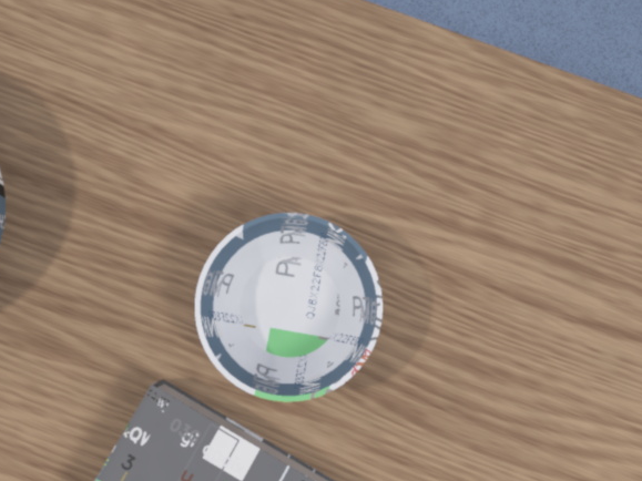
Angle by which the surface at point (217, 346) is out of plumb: 15 deg
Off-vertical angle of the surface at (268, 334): 90 deg
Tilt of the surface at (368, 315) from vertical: 16 deg
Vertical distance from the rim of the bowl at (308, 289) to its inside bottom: 1.9 in
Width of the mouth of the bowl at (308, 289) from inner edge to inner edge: 4.0 in
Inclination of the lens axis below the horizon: 83 deg
